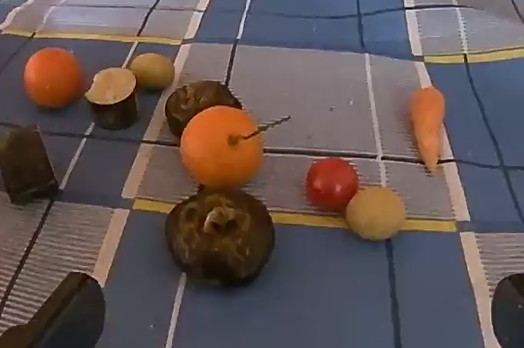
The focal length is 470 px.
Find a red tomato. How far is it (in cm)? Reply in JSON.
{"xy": [330, 176], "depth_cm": 22.3}
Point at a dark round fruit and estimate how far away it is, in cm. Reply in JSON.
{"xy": [220, 235], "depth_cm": 19.0}
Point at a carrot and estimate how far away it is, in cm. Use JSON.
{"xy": [429, 100], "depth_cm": 27.8}
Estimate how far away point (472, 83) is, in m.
0.324
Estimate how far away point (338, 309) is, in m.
0.191
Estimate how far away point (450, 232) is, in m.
0.224
